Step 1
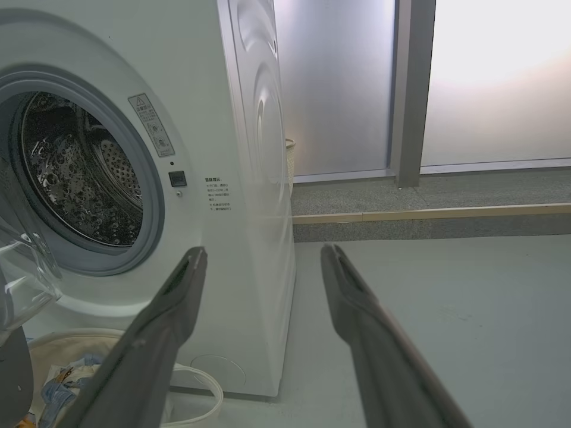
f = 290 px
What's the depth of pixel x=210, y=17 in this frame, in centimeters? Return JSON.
{"value_cm": 29.0}
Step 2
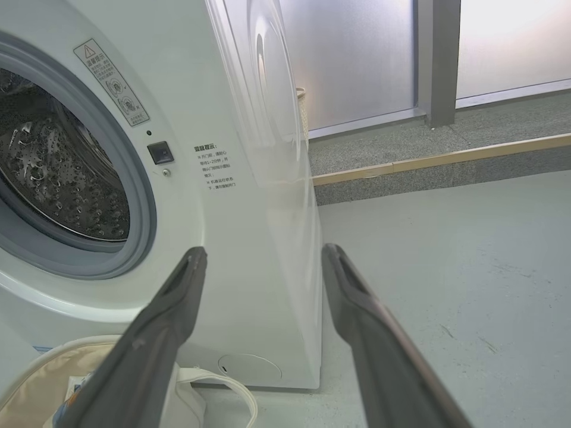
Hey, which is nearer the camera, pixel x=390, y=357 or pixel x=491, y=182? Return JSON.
{"value": "pixel x=390, y=357"}
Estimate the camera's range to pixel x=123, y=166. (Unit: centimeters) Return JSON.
{"value_cm": 29.8}
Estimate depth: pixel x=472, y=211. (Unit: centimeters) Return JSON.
{"value_cm": 85.7}
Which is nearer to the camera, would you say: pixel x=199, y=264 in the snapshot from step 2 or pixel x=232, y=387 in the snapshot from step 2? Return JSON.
{"value": "pixel x=199, y=264 in the snapshot from step 2"}
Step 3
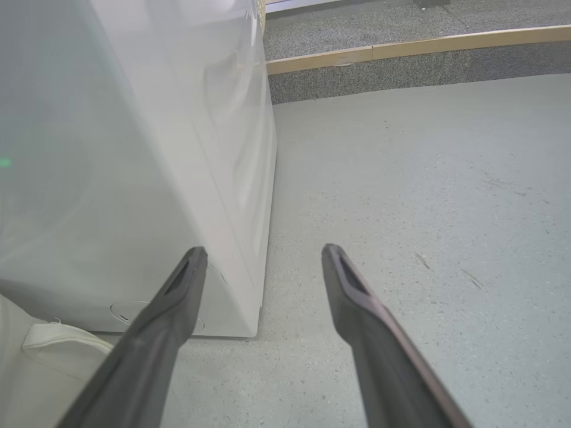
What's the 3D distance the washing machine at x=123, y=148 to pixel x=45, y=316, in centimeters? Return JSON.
{"value_cm": 33.8}
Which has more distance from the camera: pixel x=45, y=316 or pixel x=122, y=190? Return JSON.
{"value": "pixel x=45, y=316"}
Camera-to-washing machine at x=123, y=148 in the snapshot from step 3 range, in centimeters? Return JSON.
{"value_cm": 14.3}
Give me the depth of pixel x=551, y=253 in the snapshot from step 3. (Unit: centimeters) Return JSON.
{"value_cm": 44.3}
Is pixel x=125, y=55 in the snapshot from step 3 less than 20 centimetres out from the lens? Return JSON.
{"value": true}
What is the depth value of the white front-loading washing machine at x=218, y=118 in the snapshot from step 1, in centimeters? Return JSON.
{"value_cm": 33.3}
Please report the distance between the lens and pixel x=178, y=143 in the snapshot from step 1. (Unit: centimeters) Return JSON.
{"value_cm": 36.7}
